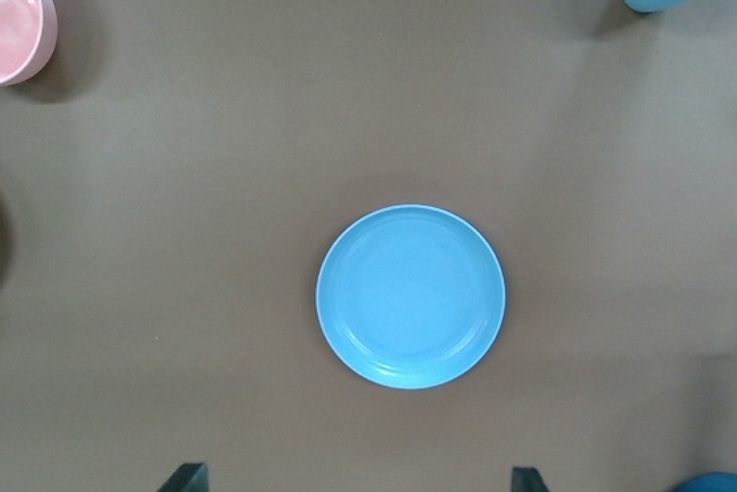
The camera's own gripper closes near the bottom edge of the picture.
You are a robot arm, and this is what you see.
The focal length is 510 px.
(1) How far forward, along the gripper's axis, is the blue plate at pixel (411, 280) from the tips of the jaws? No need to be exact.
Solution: 39cm.
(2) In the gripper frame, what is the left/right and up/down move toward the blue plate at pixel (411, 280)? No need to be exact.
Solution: Right: 3cm, up: 3cm.
